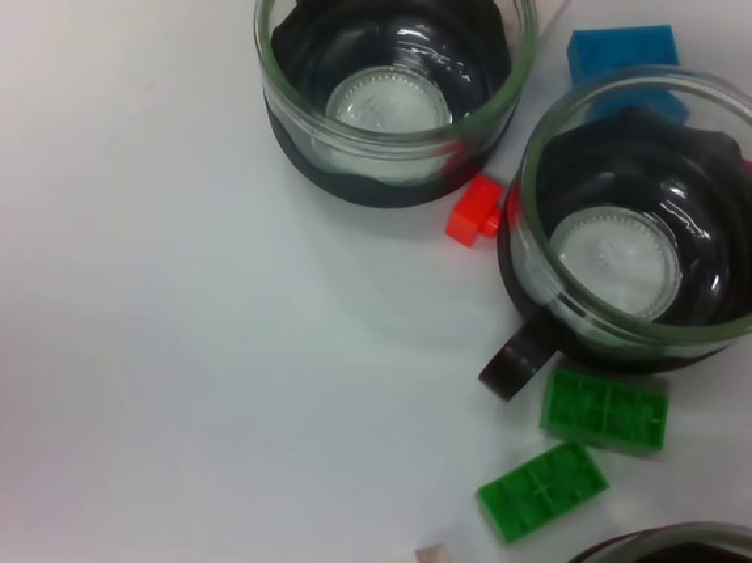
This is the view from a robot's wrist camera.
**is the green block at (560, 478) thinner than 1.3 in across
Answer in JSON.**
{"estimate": true}

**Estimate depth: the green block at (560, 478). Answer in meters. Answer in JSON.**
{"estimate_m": 0.218}

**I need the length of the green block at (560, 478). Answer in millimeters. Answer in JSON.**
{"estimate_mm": 33}

